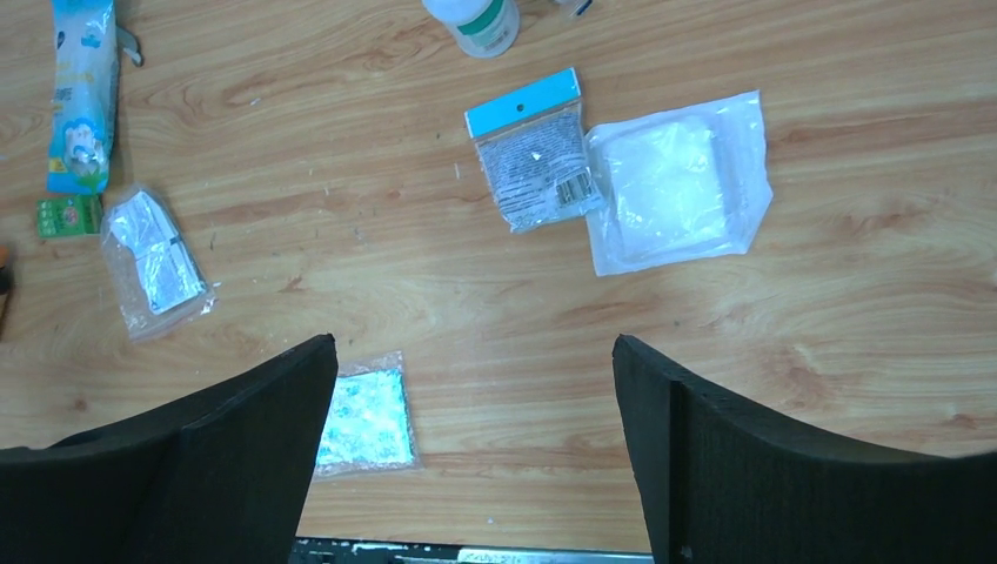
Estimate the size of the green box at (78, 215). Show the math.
True size ≈ 5.7 cm
Edge pixels: (38, 218), (101, 214)
Apparent size = √((101 − 38)² + (218 − 214)²) = 63 px
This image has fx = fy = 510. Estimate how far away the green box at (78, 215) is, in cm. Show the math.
Distance = focal length × true size / apparent size = 510 × 5.7 / 63 = 46.1 cm
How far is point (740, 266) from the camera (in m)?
0.308
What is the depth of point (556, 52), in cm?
33.1
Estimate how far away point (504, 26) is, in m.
0.318
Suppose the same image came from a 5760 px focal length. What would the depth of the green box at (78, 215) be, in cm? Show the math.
Distance = focal length × true size / apparent size = 5760 × 5.7 / 63 = 521.1 cm
